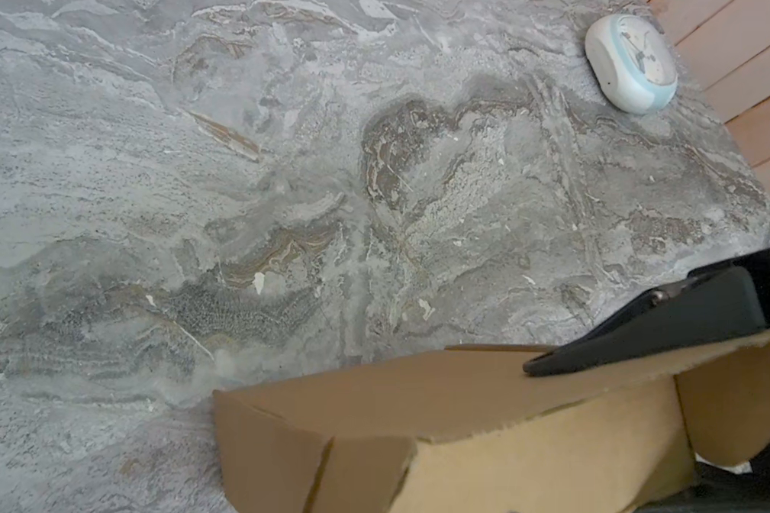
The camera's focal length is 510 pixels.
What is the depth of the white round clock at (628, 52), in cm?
50.0
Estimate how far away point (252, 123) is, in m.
0.35
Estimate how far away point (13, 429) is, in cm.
24.1
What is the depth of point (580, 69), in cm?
53.4
